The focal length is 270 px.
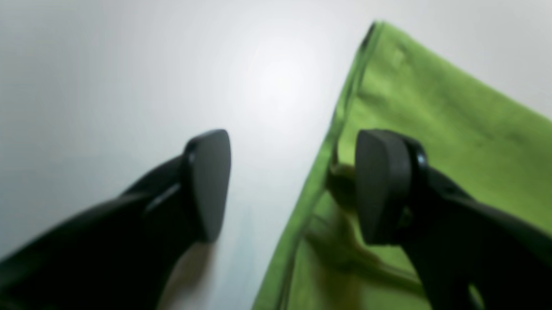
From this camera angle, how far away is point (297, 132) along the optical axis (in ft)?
0.52

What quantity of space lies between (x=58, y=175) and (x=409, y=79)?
7.81 inches

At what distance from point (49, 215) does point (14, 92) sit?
0.07 meters

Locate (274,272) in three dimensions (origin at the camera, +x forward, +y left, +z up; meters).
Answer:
(0.132, 0.000, -0.058)

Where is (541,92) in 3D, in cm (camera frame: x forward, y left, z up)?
(18.0, -19.1, 4.5)

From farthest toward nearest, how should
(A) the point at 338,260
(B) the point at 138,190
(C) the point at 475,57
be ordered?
(C) the point at 475,57 → (A) the point at 338,260 → (B) the point at 138,190

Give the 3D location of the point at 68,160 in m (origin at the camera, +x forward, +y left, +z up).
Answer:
(0.146, 0.106, -0.003)

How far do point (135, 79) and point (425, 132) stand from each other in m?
0.17

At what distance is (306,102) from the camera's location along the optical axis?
16.3 cm

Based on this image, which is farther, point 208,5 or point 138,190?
point 208,5

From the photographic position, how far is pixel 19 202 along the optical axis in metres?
0.14

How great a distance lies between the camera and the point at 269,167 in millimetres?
151

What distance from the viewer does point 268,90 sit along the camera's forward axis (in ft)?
0.54

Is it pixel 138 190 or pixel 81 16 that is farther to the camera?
pixel 81 16

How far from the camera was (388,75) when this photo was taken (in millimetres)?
156

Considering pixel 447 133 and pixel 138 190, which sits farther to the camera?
pixel 447 133

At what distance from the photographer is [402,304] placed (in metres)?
0.13

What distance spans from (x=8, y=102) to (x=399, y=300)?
0.745 feet

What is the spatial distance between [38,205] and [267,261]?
11.7 centimetres

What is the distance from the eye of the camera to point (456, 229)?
2.52 inches

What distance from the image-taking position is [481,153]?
0.512 feet

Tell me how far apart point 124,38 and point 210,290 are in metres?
0.15

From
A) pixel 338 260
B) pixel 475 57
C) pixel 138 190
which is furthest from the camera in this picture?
pixel 475 57
